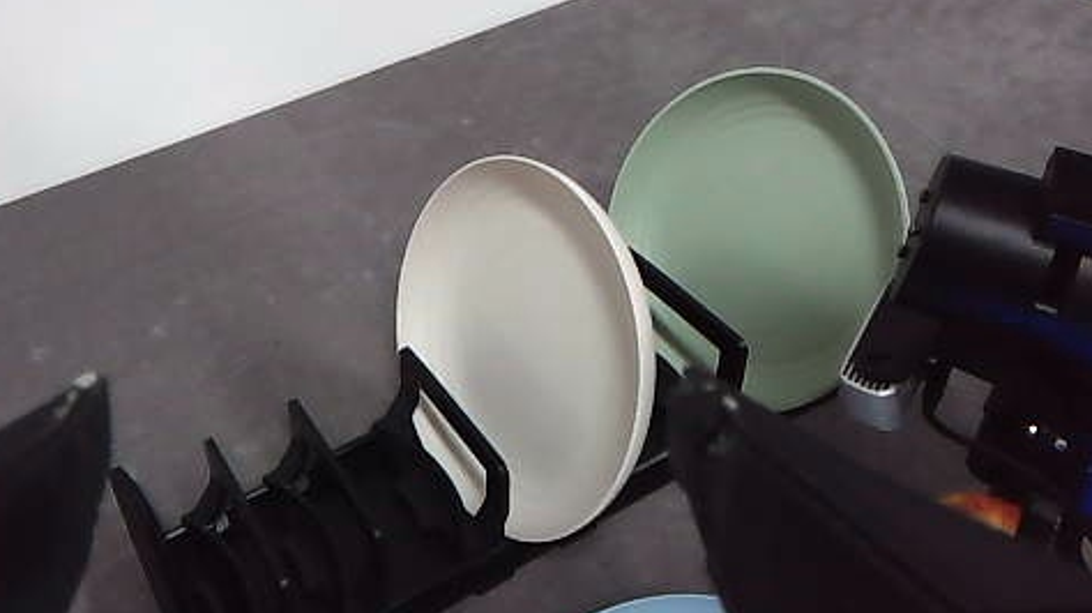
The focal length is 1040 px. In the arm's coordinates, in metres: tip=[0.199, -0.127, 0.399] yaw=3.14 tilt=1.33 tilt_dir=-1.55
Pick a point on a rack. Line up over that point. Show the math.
Rack: pixel (309, 565)
Going straight down, the gripper lands: below the image
Offset right in the image ≈ -0.077 m
Offset up in the image ≈ 0.251 m
Image right, in the arm's axes = (cos(yaw), sin(yaw)) = (cos(3.14), sin(3.14)) = (-1.000, 0.002)
Image up, in the arm's axes = (-sin(yaw), cos(yaw)) = (-0.002, -1.000)
Move = offset right * image right + offset up * image up = -0.077 * (-1.000, 0.002) + 0.251 * (-0.002, -1.000) = (0.076, -0.251) m
Target = tip + move = (0.199, -0.127) + (0.076, -0.251) = (0.275, -0.378) m
Length of the move = sqrt(0.076^2 + (-0.251)^2) = 0.262 m
Lined up before moving (within 0.02 m)? 0.262 >= 0.02, so no
